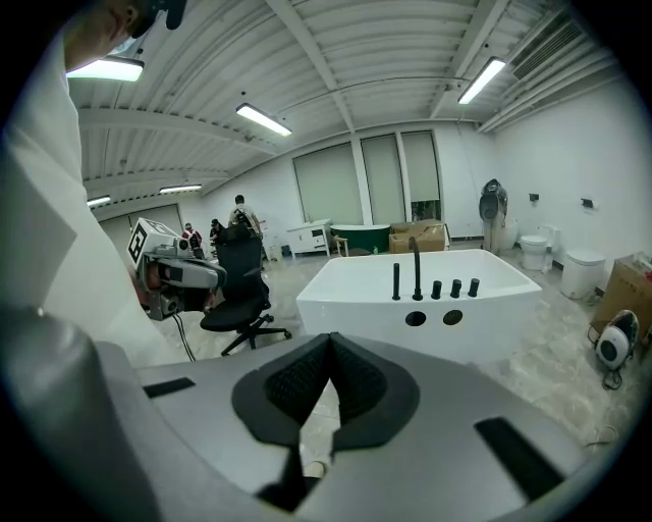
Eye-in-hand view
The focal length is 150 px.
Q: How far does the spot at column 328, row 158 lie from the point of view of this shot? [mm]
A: 3255 mm, roughly.
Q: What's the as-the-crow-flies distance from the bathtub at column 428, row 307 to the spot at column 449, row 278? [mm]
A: Just about 328 mm.
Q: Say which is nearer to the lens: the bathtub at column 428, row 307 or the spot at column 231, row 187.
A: Looks like the bathtub at column 428, row 307.
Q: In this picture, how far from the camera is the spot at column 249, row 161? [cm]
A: It's 341.4 cm away.
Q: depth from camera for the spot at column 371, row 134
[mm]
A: Approximately 2790 mm.
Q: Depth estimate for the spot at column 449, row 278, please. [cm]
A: The spot at column 449, row 278 sits about 81.8 cm away.
